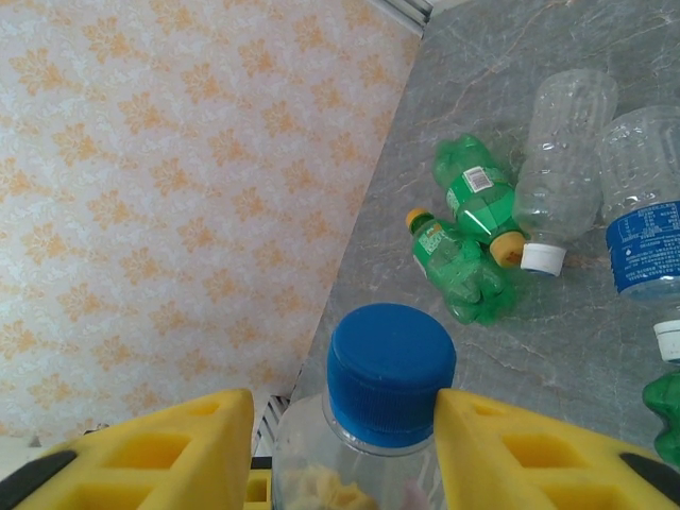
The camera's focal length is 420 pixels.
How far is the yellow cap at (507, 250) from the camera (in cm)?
37.1
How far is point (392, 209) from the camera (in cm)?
59.6
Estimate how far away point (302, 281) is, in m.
0.74
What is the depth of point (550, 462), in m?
0.07
